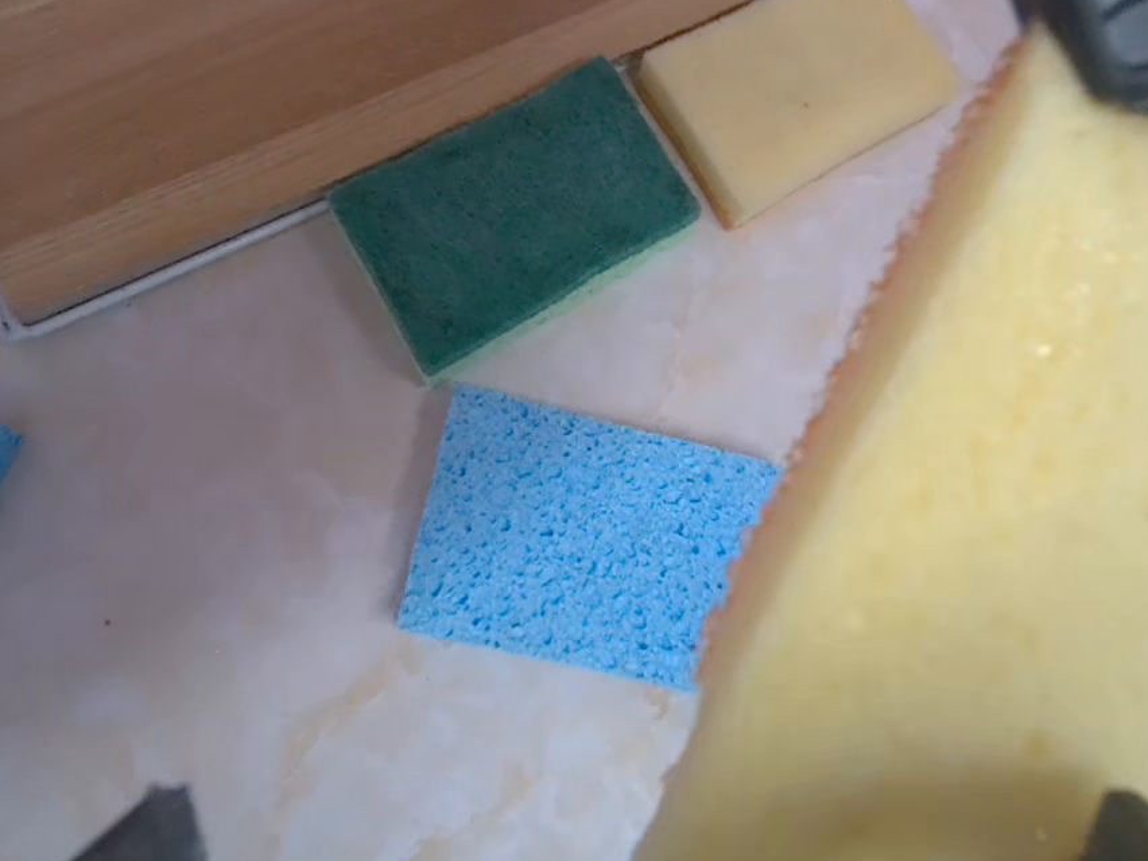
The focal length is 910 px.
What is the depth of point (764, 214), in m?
0.36
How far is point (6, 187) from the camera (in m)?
0.29
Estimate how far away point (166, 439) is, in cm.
29.1
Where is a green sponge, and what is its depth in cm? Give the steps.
Pixel: (501, 217)
Opposite edges: (378, 288), (656, 136)
Size in pixels = √((656 − 378)² + (288 − 136)²) = 317 px
True size ≈ 11.2 cm
Distance = focal length × true size / size in pixels = 910 × 11.2 / 317 = 32.2 cm
